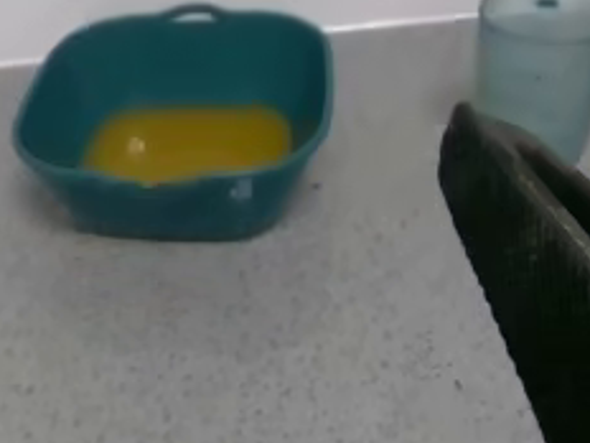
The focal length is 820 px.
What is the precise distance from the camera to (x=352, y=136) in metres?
0.658

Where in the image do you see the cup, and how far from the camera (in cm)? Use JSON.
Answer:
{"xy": [550, 62], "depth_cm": 55.4}

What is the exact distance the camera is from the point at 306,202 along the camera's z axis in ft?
1.965

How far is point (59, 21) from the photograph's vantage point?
745mm

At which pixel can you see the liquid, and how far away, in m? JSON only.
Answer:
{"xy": [184, 138], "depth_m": 0.651}

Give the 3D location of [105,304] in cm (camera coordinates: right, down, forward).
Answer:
(-12.1, 5.4, 52.3)

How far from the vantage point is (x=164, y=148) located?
0.641 meters

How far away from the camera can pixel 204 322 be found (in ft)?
1.684

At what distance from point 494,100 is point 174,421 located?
305 mm

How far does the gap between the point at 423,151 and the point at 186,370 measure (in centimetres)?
25.9

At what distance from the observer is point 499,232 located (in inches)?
4.55

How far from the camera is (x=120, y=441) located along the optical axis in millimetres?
446

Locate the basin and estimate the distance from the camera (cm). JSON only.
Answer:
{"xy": [52, 138], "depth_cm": 58.2}

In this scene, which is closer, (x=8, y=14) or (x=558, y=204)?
(x=558, y=204)

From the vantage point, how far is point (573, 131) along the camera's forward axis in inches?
23.55

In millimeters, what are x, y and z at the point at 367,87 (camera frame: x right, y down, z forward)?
(55, -110, 708)

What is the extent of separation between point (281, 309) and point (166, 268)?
0.266 ft

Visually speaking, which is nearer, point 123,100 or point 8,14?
point 123,100

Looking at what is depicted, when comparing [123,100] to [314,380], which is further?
[123,100]

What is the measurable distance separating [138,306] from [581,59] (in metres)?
0.309
